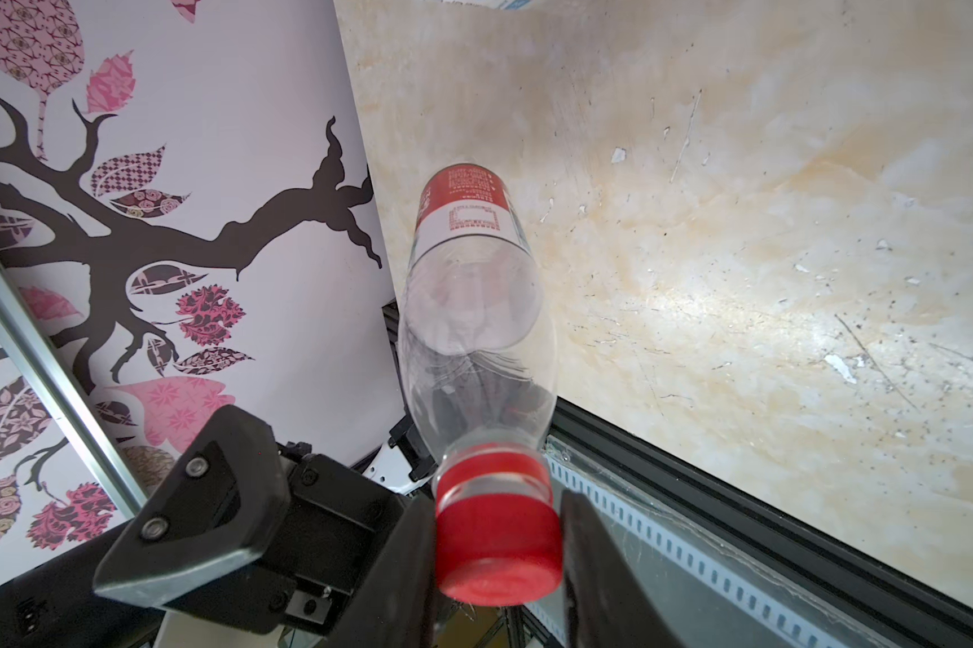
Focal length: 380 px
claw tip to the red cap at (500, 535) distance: 16mm
